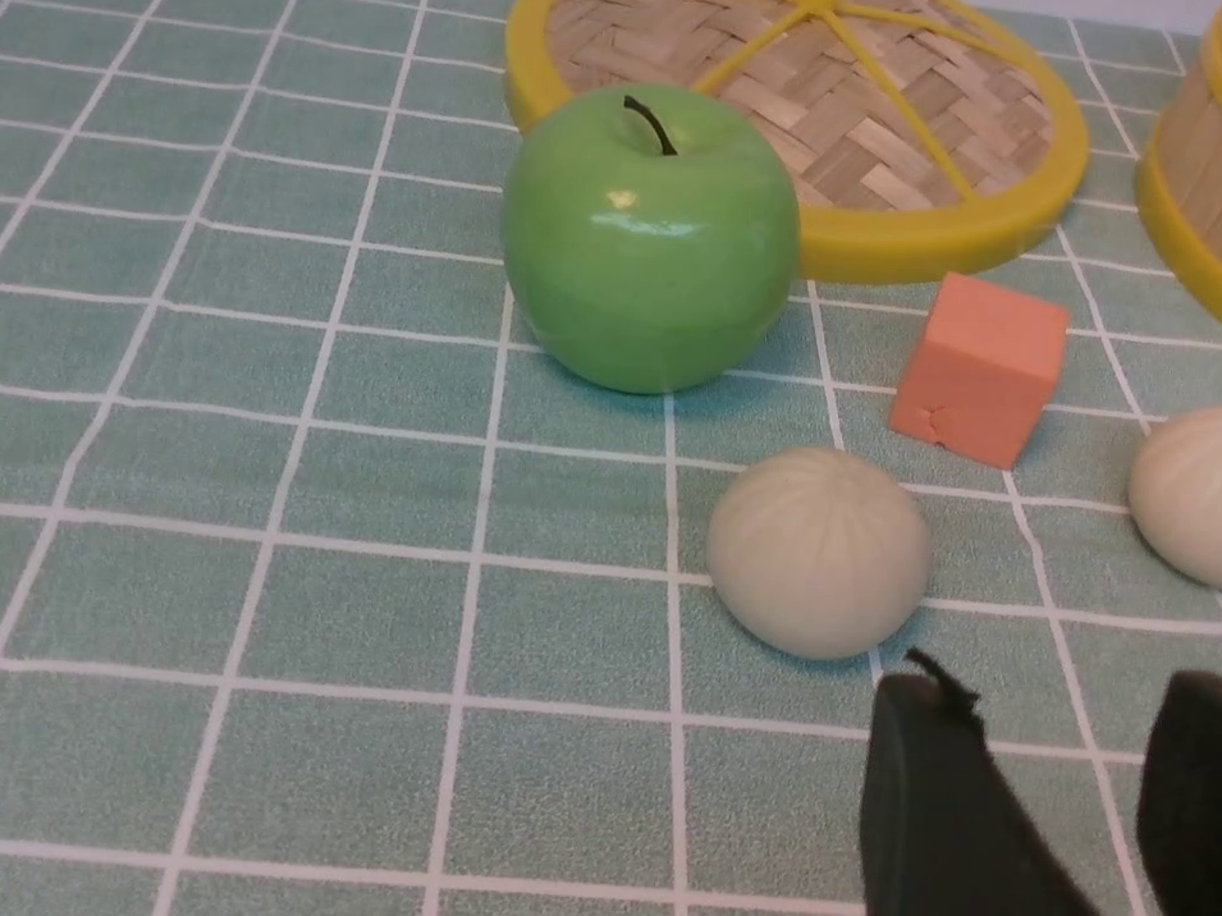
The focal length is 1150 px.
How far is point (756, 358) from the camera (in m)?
0.34
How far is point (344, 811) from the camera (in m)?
0.23
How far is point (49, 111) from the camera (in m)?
0.38
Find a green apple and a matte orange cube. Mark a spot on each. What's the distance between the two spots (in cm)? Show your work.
Green apple: pixel (648, 188), depth ~ 27.9 cm
Matte orange cube: pixel (984, 363), depth ~ 30.4 cm
Offset across the image ~ 9.8 cm
Depth offset = 30.4 - 27.9 = 2.5 cm
Distance = sqrt(offset across the image**2 + depth offset**2) = sqrt(9.8**2 + 2.5**2) = 10.1 cm
